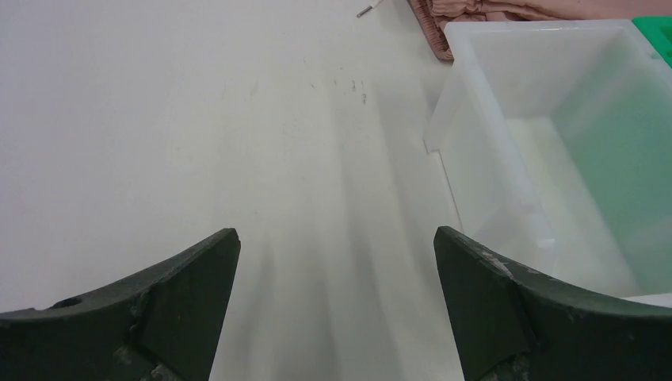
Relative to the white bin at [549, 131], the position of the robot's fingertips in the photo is lower.
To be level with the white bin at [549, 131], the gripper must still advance 12.1 centimeters.
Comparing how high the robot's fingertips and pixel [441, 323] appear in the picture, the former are higher.
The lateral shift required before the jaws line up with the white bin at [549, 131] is 16.3 centimeters to the right.
